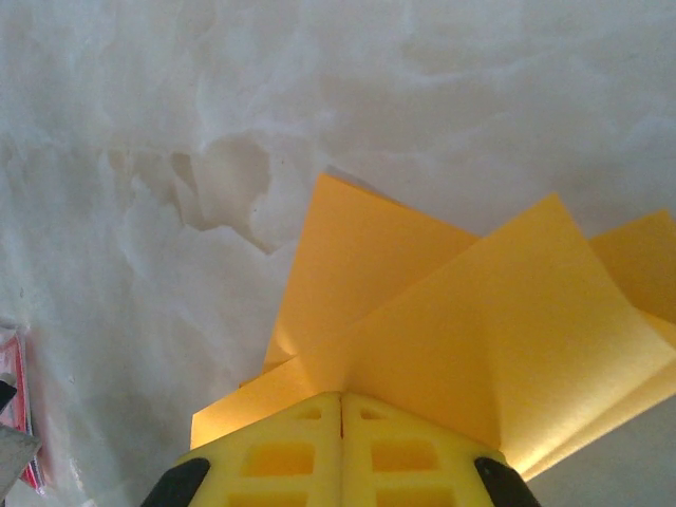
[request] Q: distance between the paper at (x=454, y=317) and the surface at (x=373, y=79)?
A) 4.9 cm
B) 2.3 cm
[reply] A)
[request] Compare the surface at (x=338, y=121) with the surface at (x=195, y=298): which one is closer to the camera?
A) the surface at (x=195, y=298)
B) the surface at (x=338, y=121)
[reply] B)
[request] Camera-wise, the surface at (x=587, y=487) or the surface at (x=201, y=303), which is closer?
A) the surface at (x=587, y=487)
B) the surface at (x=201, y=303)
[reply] A)
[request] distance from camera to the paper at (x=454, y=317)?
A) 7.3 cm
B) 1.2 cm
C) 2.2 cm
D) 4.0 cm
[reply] A)
